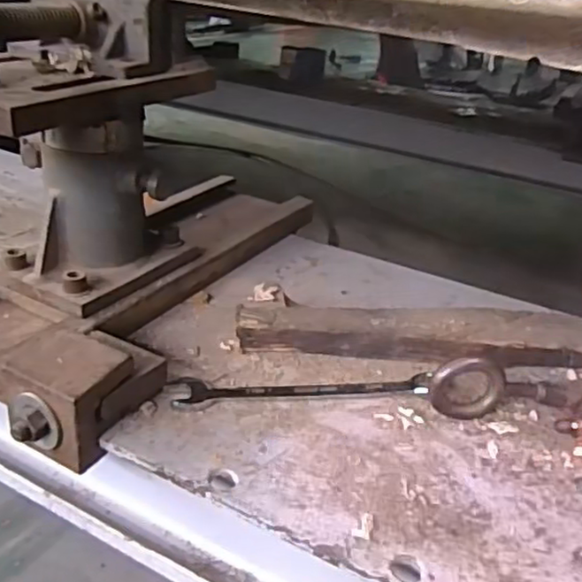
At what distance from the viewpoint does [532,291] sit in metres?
2.31

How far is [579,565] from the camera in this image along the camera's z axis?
0.46 m

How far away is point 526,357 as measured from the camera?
0.68m

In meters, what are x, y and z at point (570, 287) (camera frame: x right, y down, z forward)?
(0.991, -0.012, 2.364)

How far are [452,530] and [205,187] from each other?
0.70 metres

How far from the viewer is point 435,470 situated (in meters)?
0.53

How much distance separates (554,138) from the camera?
6.658 feet

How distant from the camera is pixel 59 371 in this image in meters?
0.52

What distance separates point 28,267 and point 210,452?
30.3cm

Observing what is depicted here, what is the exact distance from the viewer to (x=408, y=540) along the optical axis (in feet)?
1.52

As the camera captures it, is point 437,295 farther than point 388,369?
Yes

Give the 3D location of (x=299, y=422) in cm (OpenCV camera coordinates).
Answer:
(0.6, 11.6, 57.0)

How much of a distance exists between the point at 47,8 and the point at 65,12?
0.02m

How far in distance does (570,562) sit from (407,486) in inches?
4.81

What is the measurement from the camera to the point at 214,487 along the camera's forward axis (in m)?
0.49

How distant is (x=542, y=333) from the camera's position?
0.70 meters

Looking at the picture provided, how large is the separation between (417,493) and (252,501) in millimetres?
129

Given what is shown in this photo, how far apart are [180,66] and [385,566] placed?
48.2cm

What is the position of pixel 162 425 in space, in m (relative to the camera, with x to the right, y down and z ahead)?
(-0.111, 0.115, 0.547)
